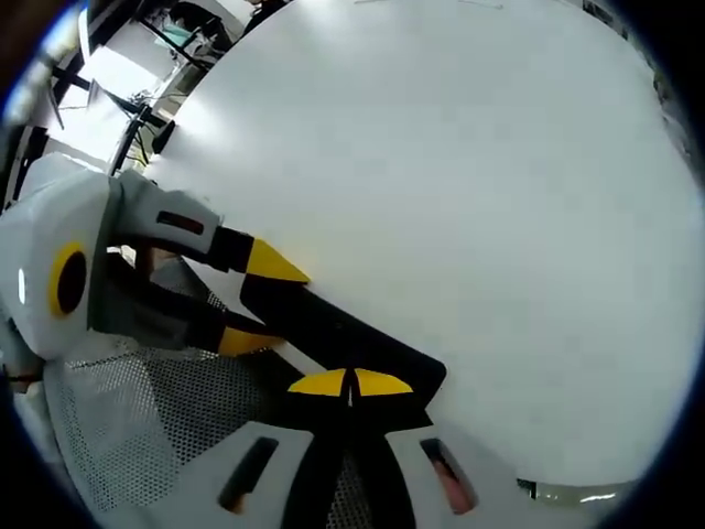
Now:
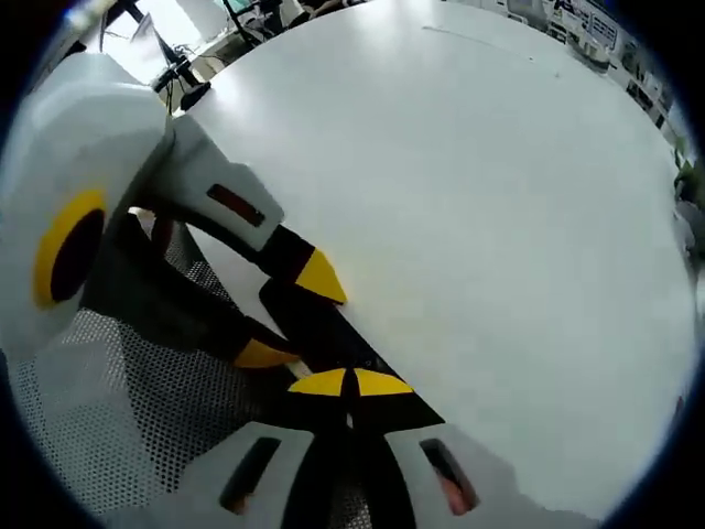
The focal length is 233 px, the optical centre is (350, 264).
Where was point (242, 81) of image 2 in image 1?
[201, 108]
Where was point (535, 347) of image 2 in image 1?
[541, 291]
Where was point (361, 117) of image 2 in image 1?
[310, 108]
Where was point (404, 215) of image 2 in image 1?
[366, 188]
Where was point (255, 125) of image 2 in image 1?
[219, 147]
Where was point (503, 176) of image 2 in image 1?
[462, 119]
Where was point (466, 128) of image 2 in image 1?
[412, 84]
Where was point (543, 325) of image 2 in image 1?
[544, 265]
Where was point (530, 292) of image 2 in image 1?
[520, 232]
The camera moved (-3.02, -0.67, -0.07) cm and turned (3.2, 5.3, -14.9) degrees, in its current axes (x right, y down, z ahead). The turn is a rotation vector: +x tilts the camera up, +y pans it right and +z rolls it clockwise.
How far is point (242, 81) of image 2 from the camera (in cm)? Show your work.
Same point in image 1: (201, 108)
Lens distortion: too large to triangulate
Depth ≈ 32.2 cm
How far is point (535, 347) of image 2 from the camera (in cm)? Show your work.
Same point in image 1: (541, 291)
Lens distortion: too large to triangulate
Depth ≈ 11.3 cm
